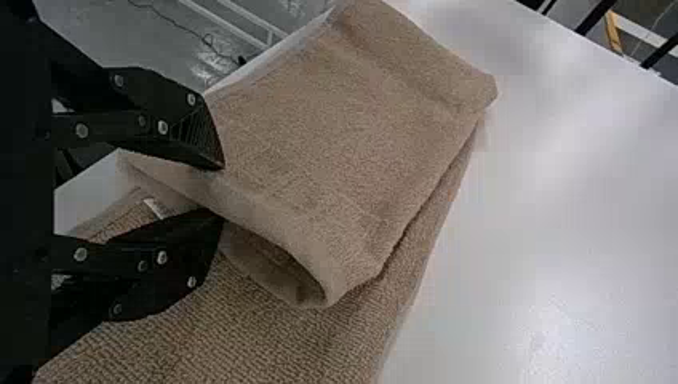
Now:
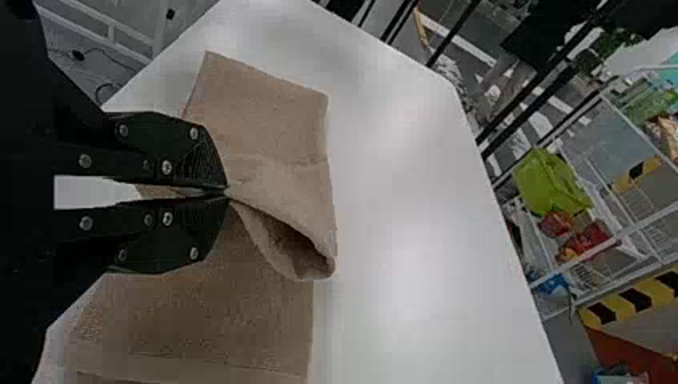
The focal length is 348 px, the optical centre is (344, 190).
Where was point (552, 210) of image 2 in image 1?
out of view
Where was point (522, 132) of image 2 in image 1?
out of view
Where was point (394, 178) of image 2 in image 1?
[632, 292]
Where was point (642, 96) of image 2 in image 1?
out of view
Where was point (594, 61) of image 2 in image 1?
out of view
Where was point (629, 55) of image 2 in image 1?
out of view
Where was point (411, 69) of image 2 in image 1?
[641, 83]
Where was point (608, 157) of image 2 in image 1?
out of view
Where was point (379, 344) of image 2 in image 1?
out of view
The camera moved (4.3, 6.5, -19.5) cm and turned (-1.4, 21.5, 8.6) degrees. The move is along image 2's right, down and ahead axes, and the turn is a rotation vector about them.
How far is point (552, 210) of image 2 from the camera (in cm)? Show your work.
Match in image 1: out of view, so can't triangulate
Depth ~ 162.6 cm
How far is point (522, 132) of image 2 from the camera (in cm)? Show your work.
Match in image 1: out of view, so can't triangulate
Depth ~ 391.5 cm
